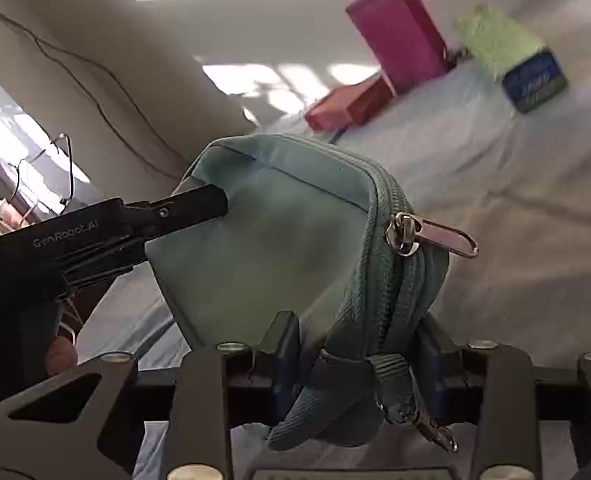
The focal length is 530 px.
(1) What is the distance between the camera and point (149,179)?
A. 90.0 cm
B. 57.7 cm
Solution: A
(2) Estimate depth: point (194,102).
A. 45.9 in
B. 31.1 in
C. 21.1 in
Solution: B
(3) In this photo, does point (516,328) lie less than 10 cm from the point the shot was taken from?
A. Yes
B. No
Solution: B
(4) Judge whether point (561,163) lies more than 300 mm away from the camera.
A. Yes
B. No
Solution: B
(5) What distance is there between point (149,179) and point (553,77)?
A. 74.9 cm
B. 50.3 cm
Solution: A
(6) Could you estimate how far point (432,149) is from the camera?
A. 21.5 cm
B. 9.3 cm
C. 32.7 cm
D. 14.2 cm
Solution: C
